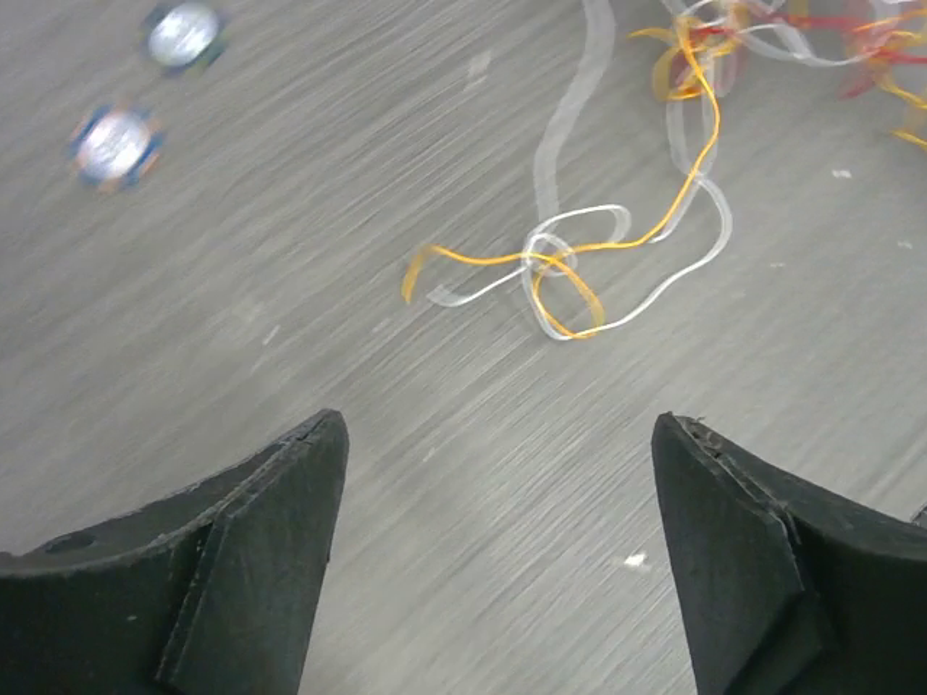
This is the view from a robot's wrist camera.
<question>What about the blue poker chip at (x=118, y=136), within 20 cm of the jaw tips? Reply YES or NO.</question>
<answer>NO</answer>
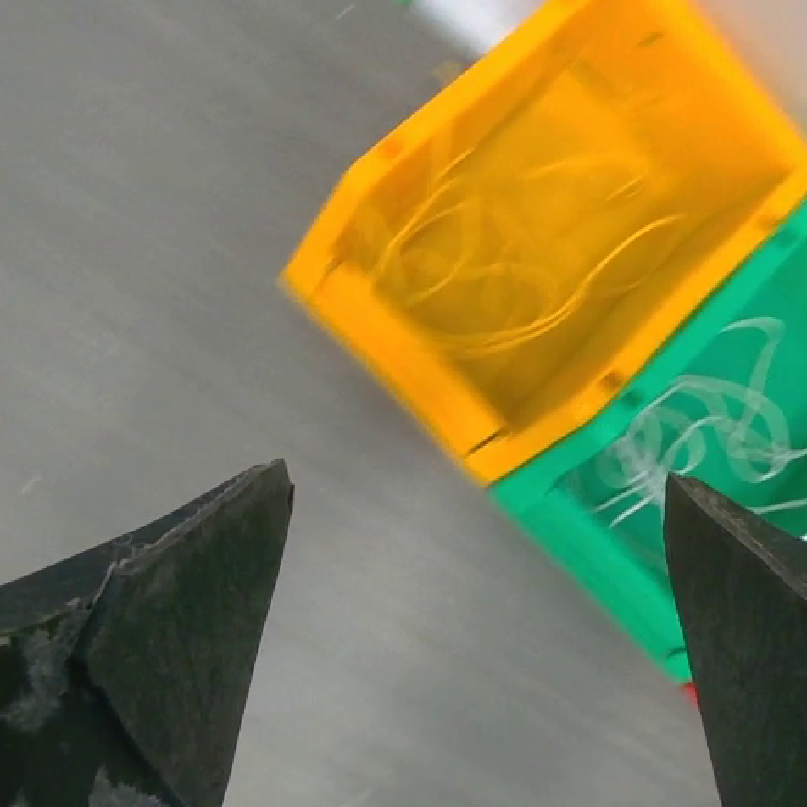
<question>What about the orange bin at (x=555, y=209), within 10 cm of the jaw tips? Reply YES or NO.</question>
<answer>NO</answer>
